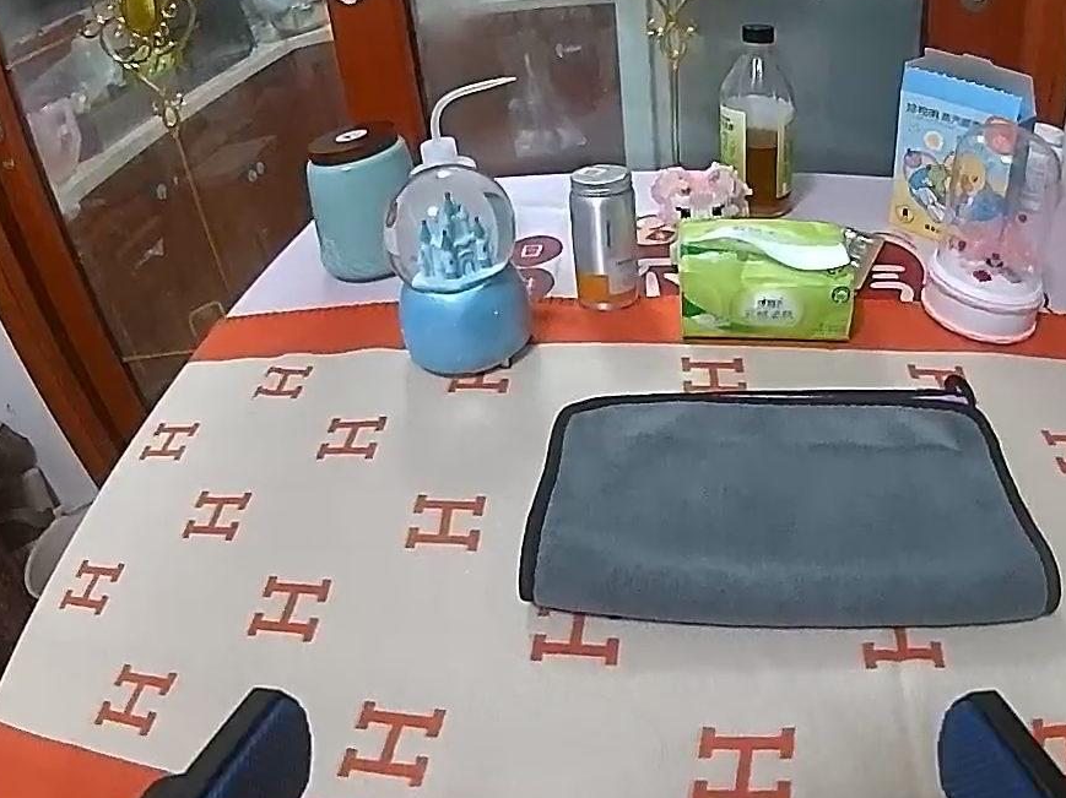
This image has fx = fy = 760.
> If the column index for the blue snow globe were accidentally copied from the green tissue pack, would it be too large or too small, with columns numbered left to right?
too large
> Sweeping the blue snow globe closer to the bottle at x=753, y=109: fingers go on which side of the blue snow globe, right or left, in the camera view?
left
